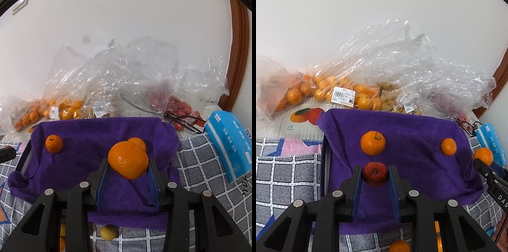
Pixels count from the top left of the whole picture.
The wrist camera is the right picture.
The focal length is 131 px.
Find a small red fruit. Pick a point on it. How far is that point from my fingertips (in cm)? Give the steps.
Where the fingertips would meet: at (374, 169), depth ≈ 13.1 cm
Small red fruit: at (375, 174), depth ≈ 10.7 cm
Ahead = object depth - fingertip depth = 10.7 - 13.1 = -2.4 cm
Right of the fingertips ≈ 0.1 cm
Down from the fingertips ≈ -0.2 cm
Total distance = √(ahead² + right² + down²) = √((-2.4)² + 0.1² + (-0.2)²) = 2.4 cm
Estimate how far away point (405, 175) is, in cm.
22.5
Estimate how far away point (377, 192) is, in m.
0.196
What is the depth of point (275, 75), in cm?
17.2
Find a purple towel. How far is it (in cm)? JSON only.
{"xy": [419, 158], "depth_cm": 25.2}
